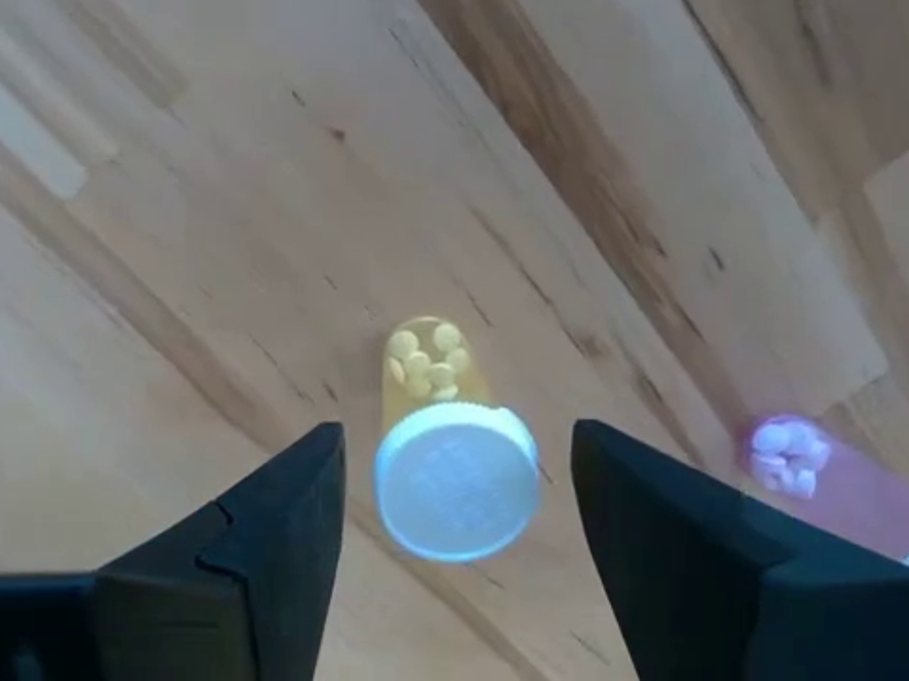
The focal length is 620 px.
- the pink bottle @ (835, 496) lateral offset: right 113 millimeters
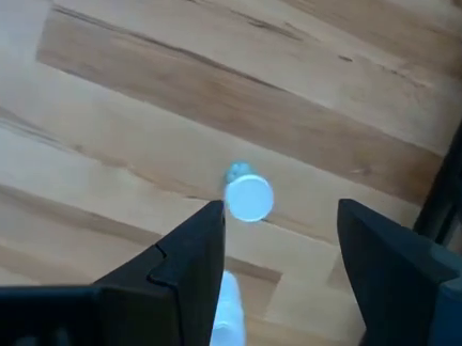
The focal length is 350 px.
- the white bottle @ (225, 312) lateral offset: left 29 millimeters
